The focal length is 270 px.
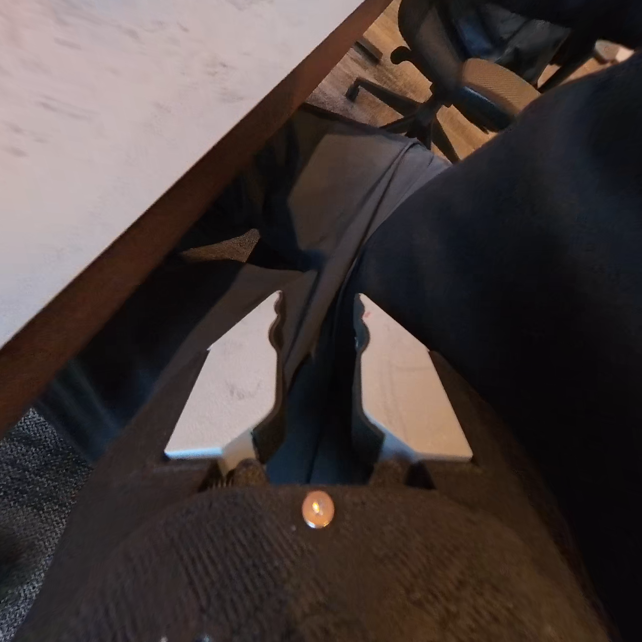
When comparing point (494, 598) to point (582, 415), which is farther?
point (582, 415)

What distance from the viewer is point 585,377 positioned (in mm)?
97

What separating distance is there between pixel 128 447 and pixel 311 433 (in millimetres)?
127

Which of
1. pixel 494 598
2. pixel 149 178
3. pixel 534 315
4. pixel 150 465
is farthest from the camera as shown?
pixel 534 315

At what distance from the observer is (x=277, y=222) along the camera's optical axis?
30.7 centimetres

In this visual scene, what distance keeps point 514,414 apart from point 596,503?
3.4cm

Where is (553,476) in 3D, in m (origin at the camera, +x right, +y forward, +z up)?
(0.088, 0.101, -0.059)

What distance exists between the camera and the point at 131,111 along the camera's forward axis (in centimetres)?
8.7

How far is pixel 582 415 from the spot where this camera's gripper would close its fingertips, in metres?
0.12

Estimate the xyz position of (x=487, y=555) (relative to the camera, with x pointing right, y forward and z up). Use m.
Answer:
(0.027, 0.044, -0.038)

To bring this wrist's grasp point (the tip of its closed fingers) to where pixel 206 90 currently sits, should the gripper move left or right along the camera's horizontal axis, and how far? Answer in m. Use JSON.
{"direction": "left", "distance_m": 0.043}

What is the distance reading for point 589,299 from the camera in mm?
101

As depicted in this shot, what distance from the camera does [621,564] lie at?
86mm

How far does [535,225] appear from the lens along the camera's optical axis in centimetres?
12.2

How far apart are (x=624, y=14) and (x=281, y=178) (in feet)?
0.92

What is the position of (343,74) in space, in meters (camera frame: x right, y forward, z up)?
(0.106, 1.286, 1.177)

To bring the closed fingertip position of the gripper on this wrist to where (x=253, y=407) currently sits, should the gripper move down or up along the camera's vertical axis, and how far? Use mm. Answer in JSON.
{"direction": "down", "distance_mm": 39}

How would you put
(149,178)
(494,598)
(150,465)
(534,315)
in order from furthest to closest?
(534,315), (149,178), (150,465), (494,598)

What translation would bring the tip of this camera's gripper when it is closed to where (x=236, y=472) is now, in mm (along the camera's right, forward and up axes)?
(-18, -93, -48)

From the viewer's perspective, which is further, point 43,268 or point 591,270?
point 591,270

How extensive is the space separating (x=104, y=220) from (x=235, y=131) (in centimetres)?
6.0

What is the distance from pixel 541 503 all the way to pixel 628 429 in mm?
63

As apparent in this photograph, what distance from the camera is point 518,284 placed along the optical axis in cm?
12.0

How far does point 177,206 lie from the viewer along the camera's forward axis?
0.306 feet

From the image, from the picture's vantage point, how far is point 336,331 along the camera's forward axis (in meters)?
0.20

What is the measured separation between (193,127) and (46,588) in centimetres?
12.3

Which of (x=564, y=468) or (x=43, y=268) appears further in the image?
(x=564, y=468)
